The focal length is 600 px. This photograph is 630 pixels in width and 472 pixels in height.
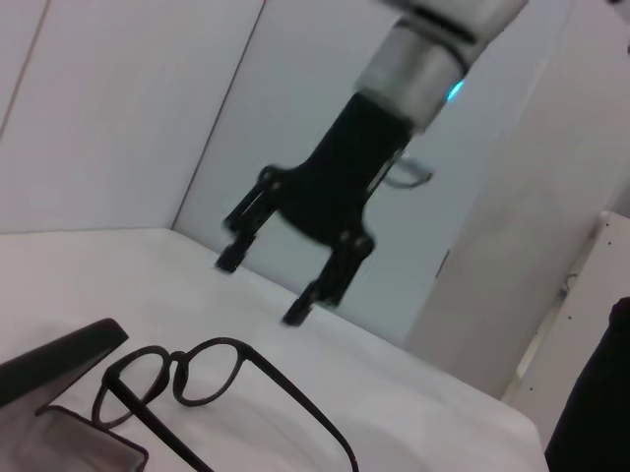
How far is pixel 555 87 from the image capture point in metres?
1.86

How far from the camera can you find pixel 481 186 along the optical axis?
0.84m

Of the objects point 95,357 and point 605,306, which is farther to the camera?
point 605,306

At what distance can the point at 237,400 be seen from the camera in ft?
1.59

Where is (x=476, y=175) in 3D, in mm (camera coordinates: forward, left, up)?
(840, -235, 89)

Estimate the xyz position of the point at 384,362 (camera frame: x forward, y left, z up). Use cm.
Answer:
(75.8, -9.5, -15.6)

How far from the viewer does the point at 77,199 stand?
0.69m

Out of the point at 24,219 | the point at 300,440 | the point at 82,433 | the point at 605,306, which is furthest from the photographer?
the point at 605,306

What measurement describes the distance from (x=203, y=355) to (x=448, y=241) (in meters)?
0.44

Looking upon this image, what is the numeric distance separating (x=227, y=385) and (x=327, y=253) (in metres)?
0.43

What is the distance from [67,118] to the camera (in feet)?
2.02

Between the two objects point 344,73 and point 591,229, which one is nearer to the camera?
point 344,73

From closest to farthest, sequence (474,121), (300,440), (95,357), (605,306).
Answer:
(95,357) → (300,440) → (474,121) → (605,306)

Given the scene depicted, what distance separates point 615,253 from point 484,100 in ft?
3.91

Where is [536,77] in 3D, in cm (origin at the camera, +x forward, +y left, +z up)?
(81.8, -30.8, 21.9)

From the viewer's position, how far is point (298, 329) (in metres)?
0.73

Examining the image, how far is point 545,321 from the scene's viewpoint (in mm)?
1919

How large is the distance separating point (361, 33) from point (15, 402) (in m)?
0.74

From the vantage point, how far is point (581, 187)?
1880mm

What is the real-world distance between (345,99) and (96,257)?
0.41 metres

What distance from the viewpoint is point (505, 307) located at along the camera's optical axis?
1.92 metres

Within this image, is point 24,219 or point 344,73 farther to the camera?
point 344,73

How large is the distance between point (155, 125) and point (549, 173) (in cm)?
146.0
